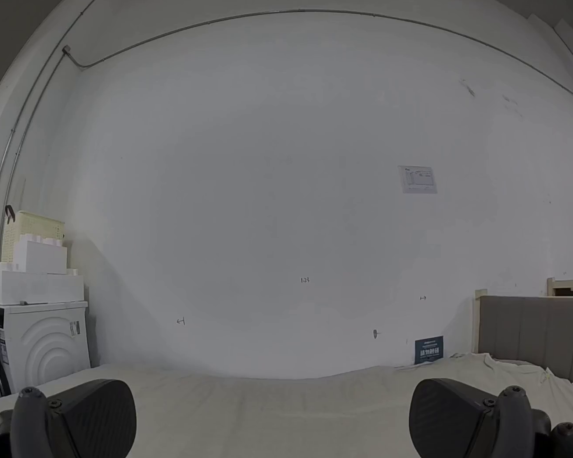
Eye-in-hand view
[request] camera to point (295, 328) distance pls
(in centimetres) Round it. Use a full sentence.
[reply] Looking through the camera, point (295, 328) is about 111 centimetres away.
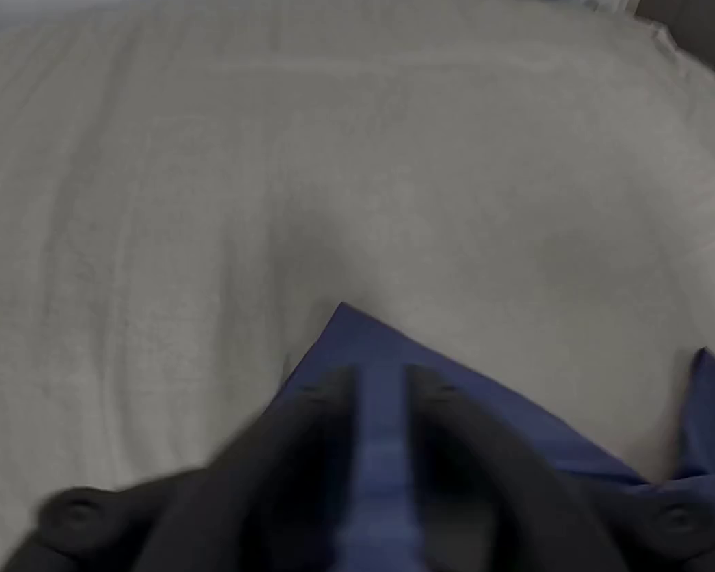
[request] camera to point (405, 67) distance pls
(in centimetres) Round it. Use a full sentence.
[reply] Looking through the camera, point (405, 67) is about 42 centimetres away.
